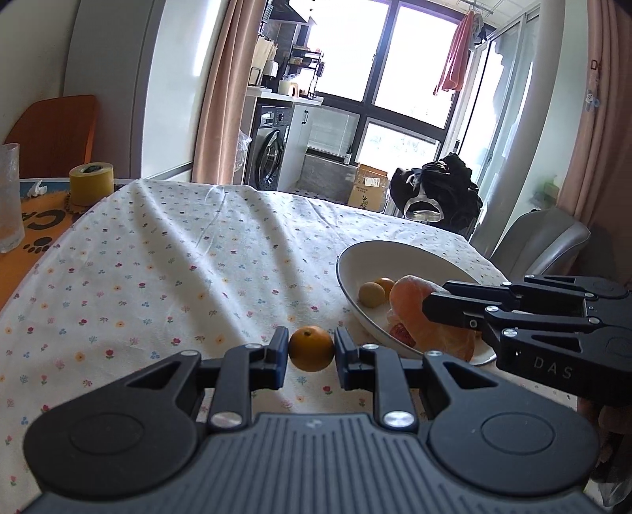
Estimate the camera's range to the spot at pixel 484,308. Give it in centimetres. 14.5 centimetres
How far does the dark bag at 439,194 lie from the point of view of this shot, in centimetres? 120.6 centimetres
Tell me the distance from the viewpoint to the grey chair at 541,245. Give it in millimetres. 950 millimetres
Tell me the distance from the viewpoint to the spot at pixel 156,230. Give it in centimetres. 32.4 centimetres
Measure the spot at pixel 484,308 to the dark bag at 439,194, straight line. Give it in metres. 1.207 metres
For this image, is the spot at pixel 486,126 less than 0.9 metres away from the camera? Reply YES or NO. NO
